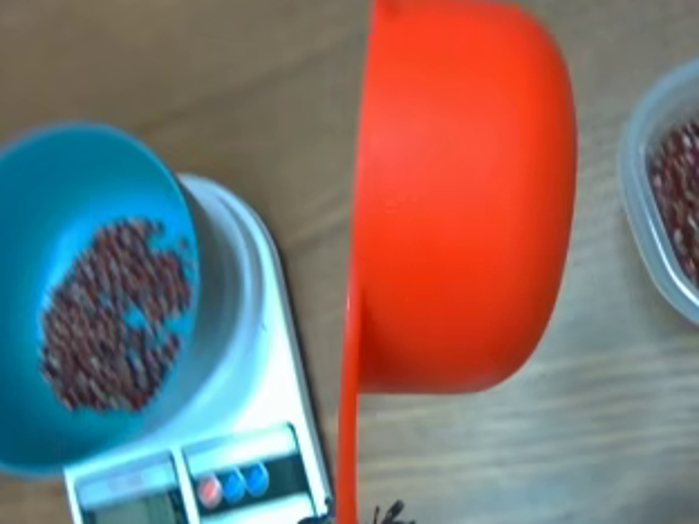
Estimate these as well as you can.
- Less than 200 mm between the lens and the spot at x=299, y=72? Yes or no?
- No
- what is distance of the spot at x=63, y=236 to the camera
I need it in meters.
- Around 0.420 m
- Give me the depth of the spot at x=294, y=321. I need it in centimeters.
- Around 41.0 cm
